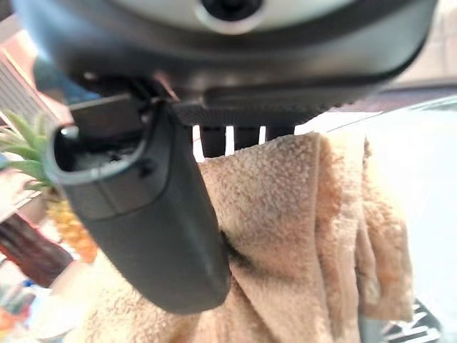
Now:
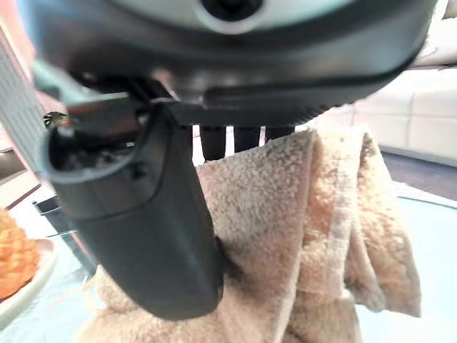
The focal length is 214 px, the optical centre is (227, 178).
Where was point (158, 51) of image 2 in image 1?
on the gripper
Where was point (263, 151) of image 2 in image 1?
moved
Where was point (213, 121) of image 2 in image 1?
on the gripper
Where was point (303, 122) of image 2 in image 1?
on the gripper
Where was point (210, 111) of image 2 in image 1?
on the gripper
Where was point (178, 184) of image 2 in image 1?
on the gripper
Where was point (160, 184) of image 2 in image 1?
on the gripper
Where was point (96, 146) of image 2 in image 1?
on the gripper
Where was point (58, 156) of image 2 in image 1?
on the gripper
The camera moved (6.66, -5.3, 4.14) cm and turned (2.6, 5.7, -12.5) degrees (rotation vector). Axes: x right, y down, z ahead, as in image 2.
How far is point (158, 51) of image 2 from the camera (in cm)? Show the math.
In image 1: it moves with the camera, so can't triangulate
Depth by eye ≈ 4.8 cm
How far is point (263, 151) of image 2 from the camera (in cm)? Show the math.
In image 1: it moved, so can't triangulate
Depth by eye ≈ 8.7 cm
